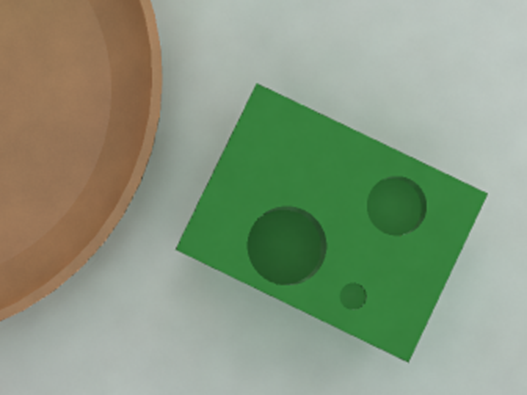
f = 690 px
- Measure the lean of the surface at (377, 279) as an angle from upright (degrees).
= 90
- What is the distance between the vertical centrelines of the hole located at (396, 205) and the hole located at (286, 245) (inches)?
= 2
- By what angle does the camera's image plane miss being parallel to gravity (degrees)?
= 83
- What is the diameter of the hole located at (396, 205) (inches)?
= 1
